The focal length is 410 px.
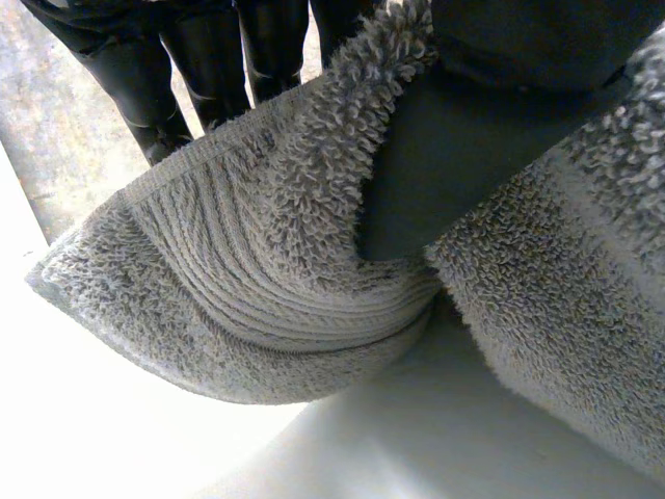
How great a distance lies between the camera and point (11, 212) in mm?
614

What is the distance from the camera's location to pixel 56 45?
2.026ft

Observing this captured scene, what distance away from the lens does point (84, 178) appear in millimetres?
677

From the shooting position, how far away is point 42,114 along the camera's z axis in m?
0.637

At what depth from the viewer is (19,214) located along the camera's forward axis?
631 mm

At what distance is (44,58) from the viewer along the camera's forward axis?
617mm

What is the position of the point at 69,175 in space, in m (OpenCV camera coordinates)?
(-0.438, -0.129, 0.670)

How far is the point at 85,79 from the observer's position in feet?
2.092

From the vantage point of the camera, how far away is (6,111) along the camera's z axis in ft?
2.054

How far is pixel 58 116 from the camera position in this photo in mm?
643

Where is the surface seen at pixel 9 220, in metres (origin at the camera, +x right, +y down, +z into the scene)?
(-0.483, -0.048, 0.603)
